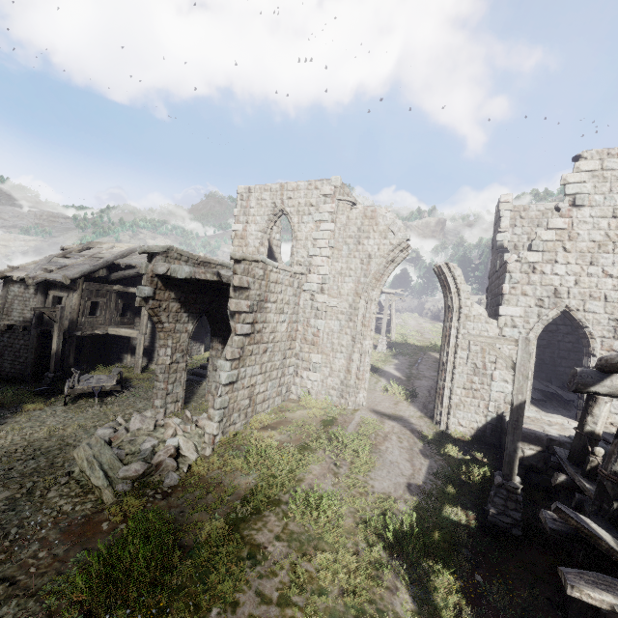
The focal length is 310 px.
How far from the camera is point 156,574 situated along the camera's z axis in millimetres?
5734

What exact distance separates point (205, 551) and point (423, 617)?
4307mm

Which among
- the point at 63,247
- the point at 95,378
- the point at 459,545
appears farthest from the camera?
the point at 63,247

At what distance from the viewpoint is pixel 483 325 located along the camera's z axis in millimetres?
12203

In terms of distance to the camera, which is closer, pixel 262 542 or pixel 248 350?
pixel 262 542

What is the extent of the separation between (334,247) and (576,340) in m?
12.9

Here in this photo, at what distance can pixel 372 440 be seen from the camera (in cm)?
1128

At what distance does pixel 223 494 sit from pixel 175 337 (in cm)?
648

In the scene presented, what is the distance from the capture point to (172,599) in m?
5.44

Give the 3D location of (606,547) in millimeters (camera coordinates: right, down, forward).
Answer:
(4154, 3332, 4309)

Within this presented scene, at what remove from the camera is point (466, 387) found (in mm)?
12352

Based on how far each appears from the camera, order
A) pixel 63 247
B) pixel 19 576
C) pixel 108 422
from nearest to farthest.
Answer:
pixel 19 576, pixel 108 422, pixel 63 247

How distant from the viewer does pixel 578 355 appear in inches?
601

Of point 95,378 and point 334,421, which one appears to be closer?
point 334,421

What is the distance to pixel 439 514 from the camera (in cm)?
779

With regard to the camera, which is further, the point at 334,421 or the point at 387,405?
the point at 387,405

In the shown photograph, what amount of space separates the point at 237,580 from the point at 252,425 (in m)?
6.24

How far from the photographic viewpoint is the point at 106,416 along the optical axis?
1262 cm

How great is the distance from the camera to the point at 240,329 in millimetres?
10914

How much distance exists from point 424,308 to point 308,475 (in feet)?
187

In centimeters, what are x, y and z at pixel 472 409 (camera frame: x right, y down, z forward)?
(648, 400, 1223)

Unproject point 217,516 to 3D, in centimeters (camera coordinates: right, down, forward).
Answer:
(-221, 501, 747)

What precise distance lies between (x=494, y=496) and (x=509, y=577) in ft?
5.30
